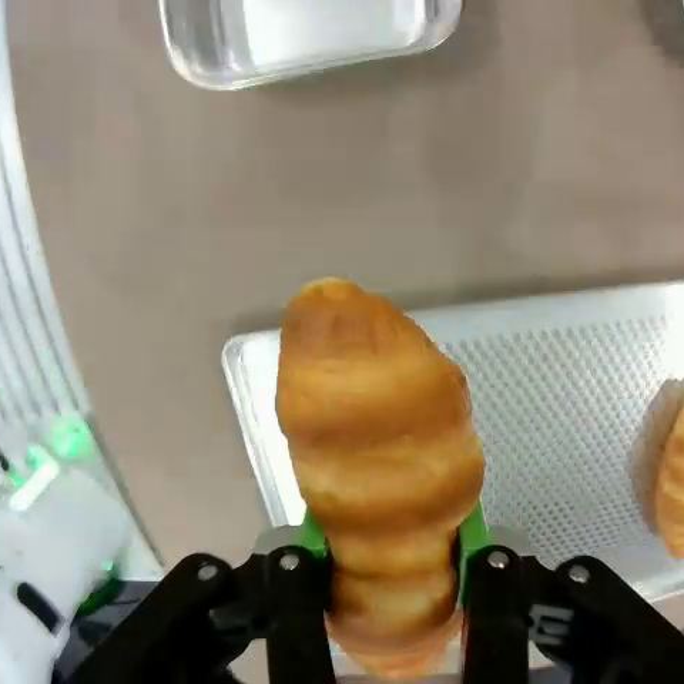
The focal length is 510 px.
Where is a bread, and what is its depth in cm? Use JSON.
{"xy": [374, 402], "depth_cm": 10.3}
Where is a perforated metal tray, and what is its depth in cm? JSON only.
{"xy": [567, 371], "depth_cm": 30.8}
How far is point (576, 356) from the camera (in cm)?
30.4
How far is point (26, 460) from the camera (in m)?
0.457
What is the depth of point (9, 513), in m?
0.399
